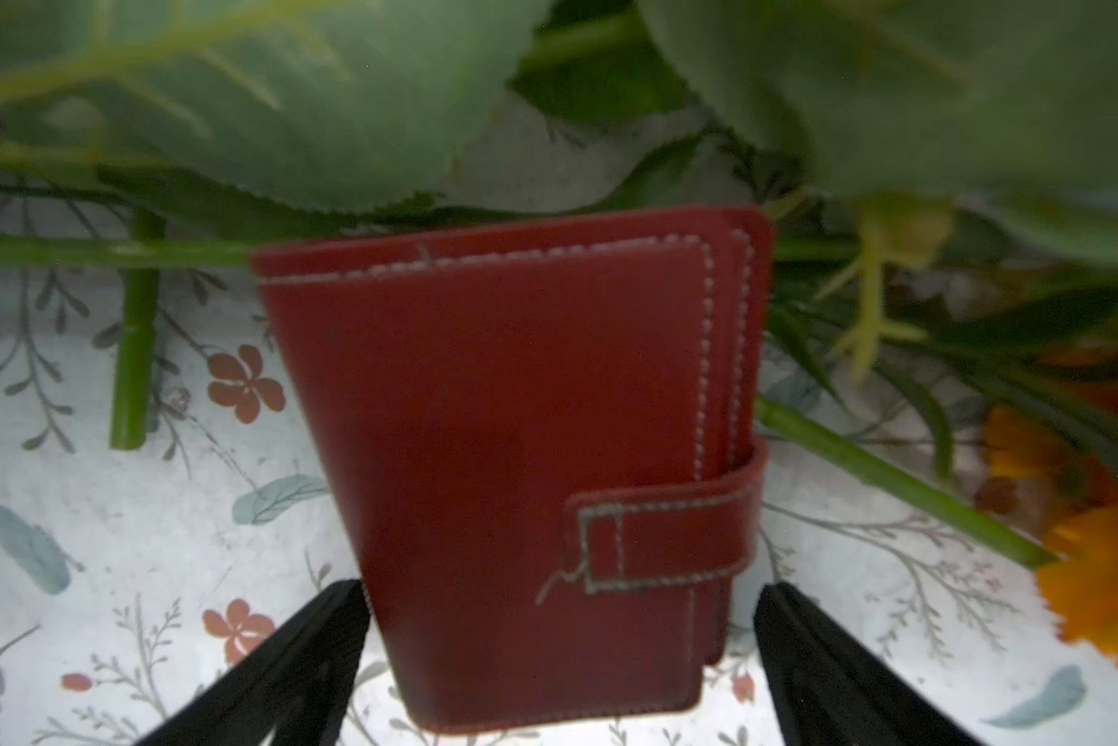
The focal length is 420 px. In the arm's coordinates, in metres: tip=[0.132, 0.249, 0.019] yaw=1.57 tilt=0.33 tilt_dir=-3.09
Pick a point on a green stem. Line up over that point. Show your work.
Green stem: pixel (779, 418)
Going straight down, the gripper lands at: (568, 603)
Offset right in the picture ≈ 0.043 m
Offset up in the picture ≈ 0.042 m
Picture right, in the arm's axes = (cos(yaw), sin(yaw)) = (cos(1.57), sin(1.57)) = (0.001, 1.000)
Picture up, in the arm's axes = (-sin(yaw), cos(yaw)) = (-1.000, 0.001)
Move = offset right × picture right + offset up × picture up = 0.043 × (0.001, 1.000) + 0.042 × (-1.000, 0.001) = (-0.042, 0.043) m
Goal = tip + move = (0.132, 0.249) + (-0.042, 0.043) = (0.090, 0.292) m
Length of the move = √((-0.042)² + 0.043²) = 0.060 m
Lined up already (within 0.02 m)? 0.060 ≥ 0.02, so no
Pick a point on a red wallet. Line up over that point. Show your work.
Red wallet: pixel (523, 368)
Going straight down, the gripper lands at: (568, 603)
Offset right in the picture ≈ -0.006 m
Offset up in the picture ≈ 0.054 m
Picture right, in the arm's axes = (cos(yaw), sin(yaw)) = (cos(1.57), sin(1.57)) = (0.001, 1.000)
Picture up, in the arm's axes = (-sin(yaw), cos(yaw)) = (-1.000, 0.001)
Move = offset right × picture right + offset up × picture up = -0.006 × (0.001, 1.000) + 0.054 × (-1.000, 0.001) = (-0.054, -0.006) m
Goal = tip + move = (0.132, 0.249) + (-0.054, -0.006) = (0.078, 0.243) m
Length of the move = √((-0.054)² + (-0.006)²) = 0.054 m
Lined up already (within 0.02 m)? 0.054 ≥ 0.02, so no
